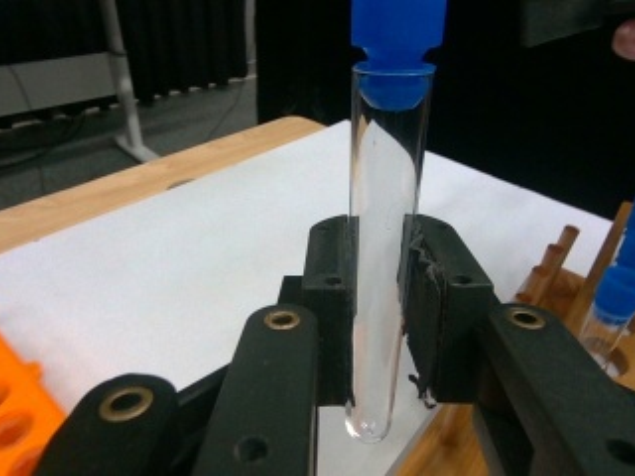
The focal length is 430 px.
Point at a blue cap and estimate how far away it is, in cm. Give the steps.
Location: (626, 286)
Opposite edges: (601, 321), (634, 271)
Apparent span = sqrt((634 - 601)^2 + (321 - 271)^2) = 60 px
Actual span ≈ 2.3 cm
Distance from the camera = focal length * actual span / apparent span = 430 * 2.3 / 60 = 16.5 cm
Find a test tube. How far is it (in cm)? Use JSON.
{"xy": [391, 94], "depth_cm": 6.3}
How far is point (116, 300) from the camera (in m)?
0.30
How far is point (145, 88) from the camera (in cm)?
217.2
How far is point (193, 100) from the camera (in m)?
2.34
